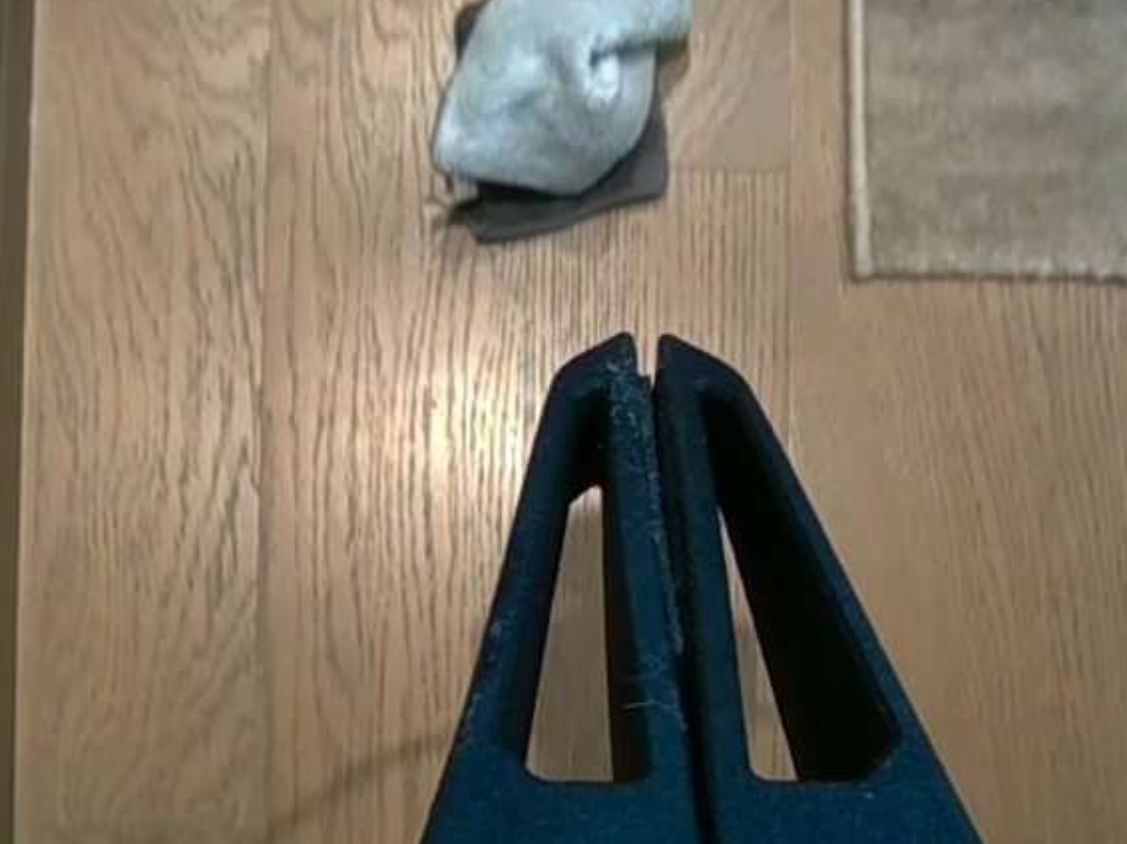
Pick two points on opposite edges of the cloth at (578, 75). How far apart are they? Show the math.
True size: about 9.3 cm
Opposite edges: (465, 24), (653, 109)
Size in pixels = sqrt((653 - 465)^2 + (109 - 24)^2) = 206 px
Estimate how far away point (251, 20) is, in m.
0.629
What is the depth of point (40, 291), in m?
0.625
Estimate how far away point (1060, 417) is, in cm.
62.2
